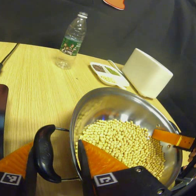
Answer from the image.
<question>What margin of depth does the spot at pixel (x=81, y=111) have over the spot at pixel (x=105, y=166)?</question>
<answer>3.9 inches</answer>
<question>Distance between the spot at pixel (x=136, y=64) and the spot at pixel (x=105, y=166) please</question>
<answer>20.9 inches</answer>
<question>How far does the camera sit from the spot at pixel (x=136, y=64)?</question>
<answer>21.2 inches</answer>
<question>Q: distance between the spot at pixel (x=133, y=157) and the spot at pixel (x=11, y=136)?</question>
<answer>9.1 inches</answer>
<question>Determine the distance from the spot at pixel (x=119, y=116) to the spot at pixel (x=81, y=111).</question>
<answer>5.1 inches</answer>
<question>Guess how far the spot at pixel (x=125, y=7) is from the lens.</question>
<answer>21.1 inches</answer>
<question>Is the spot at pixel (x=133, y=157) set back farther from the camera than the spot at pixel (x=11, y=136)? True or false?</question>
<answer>True</answer>
